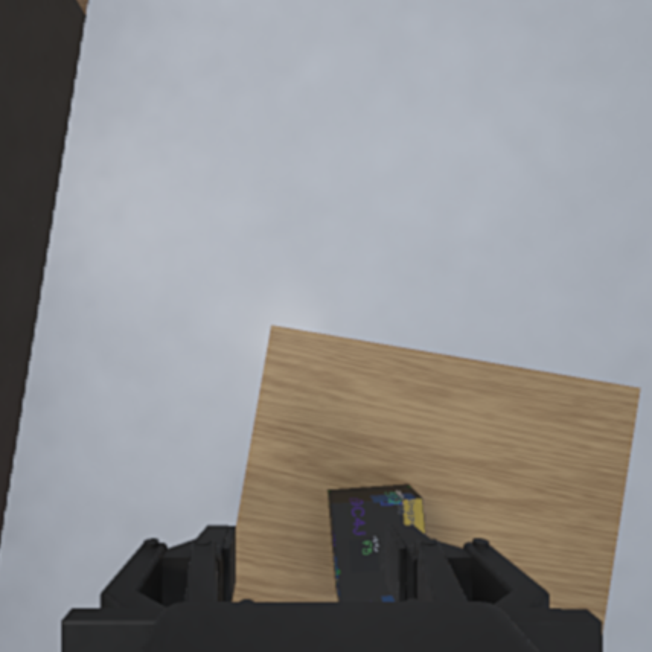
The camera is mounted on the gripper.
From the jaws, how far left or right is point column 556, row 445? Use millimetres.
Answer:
245 millimetres to the right.
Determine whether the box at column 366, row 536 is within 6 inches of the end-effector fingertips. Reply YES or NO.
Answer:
NO.
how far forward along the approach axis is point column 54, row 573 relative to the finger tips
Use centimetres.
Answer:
~29.0 centimetres.
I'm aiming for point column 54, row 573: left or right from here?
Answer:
Left.
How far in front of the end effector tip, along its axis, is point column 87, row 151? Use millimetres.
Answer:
~298 millimetres.
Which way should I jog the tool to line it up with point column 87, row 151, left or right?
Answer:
Left.
